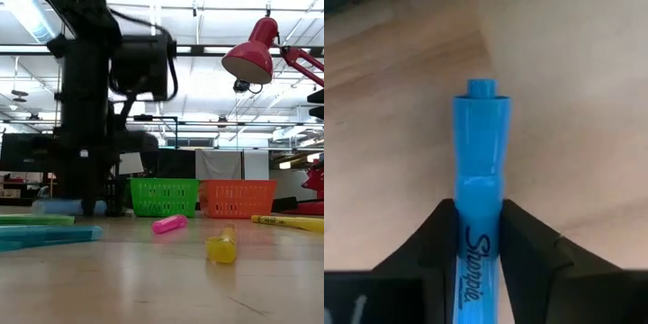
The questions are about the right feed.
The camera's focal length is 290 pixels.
<question>How far the fingers are from the blue marker at (479, 147), in millimetres? Roughly is fine.</question>
<answer>33 mm</answer>
